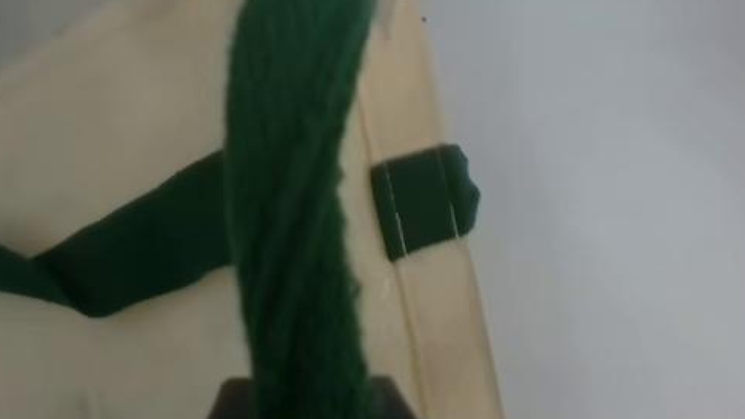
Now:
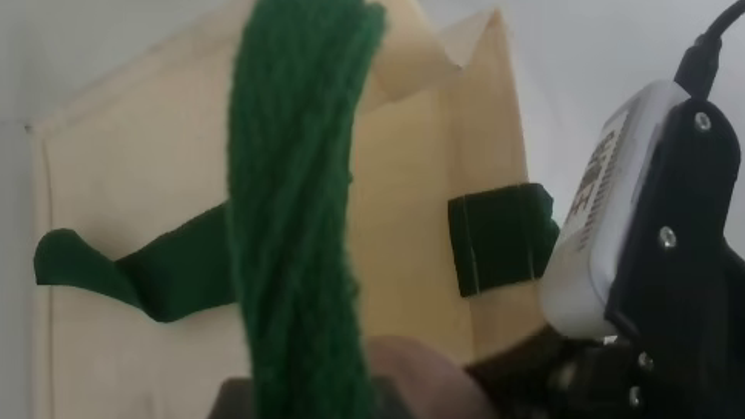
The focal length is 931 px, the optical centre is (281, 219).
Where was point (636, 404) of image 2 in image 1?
moved
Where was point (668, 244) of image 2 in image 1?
moved
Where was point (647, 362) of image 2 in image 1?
moved
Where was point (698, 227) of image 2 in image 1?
moved
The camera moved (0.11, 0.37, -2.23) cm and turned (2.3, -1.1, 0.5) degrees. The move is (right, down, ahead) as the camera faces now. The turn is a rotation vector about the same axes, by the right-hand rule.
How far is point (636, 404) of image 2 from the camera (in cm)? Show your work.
In image 1: it moved, so can't triangulate
Depth by eye: about 20.8 cm
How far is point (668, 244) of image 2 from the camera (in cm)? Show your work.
In image 1: it moved, so can't triangulate
Depth by eye: about 21.5 cm
